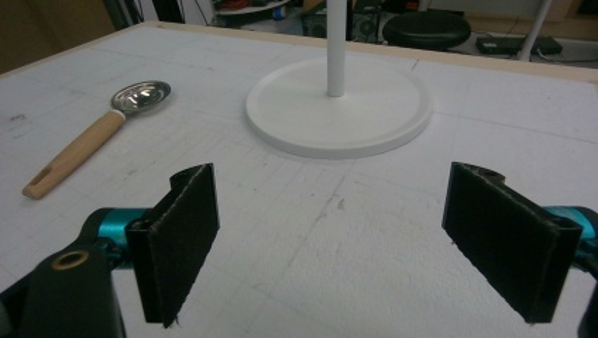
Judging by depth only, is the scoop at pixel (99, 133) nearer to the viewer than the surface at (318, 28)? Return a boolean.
true
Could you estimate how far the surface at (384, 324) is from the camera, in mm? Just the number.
170
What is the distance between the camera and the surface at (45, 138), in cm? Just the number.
34.8
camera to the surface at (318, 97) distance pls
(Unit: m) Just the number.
0.345
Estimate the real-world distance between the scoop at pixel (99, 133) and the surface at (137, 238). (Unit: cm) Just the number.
31.5
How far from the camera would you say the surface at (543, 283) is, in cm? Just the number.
6.5
